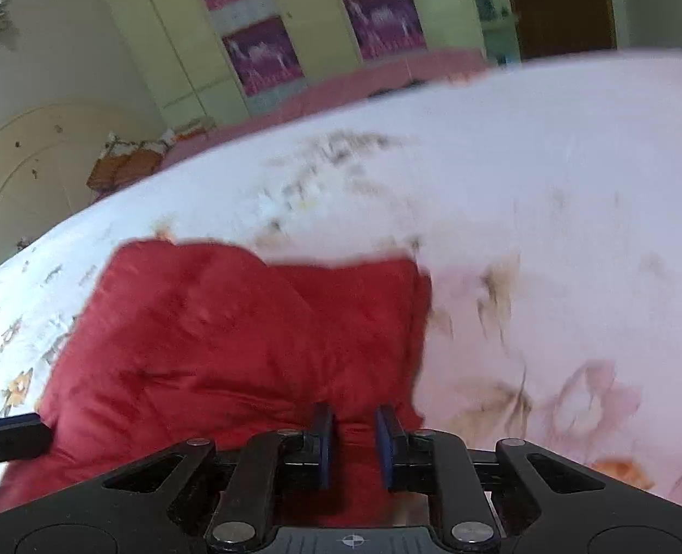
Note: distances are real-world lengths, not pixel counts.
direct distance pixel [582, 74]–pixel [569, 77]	2.5 cm
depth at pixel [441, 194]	31.4 cm
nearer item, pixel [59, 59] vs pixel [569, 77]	pixel [569, 77]
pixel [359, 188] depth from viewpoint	36.3 cm
